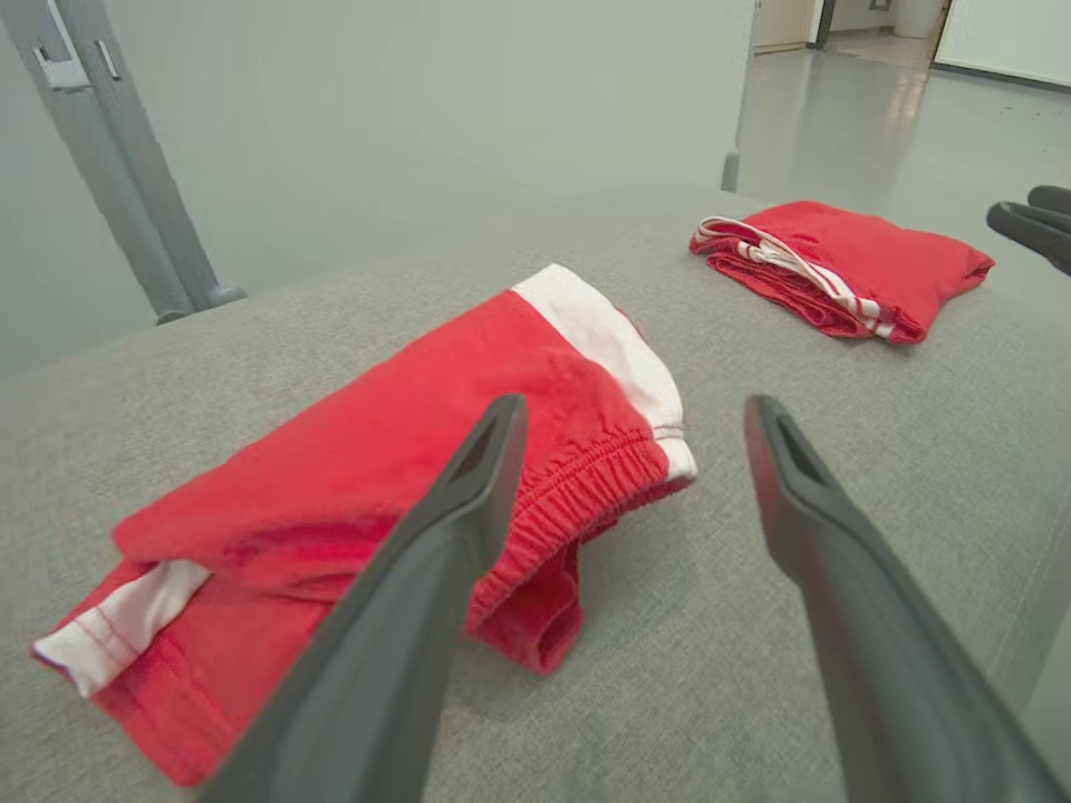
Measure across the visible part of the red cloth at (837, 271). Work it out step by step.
Real size ~ 18.5 cm
Opposite edges: (696, 231), (943, 302)
Size in pixels = sqrt((943 - 696)**2 + (302 - 231)**2) = 257 px
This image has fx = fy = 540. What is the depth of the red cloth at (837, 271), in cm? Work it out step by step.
Depth = focal length * real size / size in pixels = 540 * 18.5 / 257 = 38.9 cm
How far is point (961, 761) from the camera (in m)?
0.05
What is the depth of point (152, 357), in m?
0.32
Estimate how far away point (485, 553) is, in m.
0.08
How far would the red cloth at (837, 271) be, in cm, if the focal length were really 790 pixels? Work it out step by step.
Depth = focal length * real size / size in pixels = 790 * 18.5 / 257 = 56.9 cm
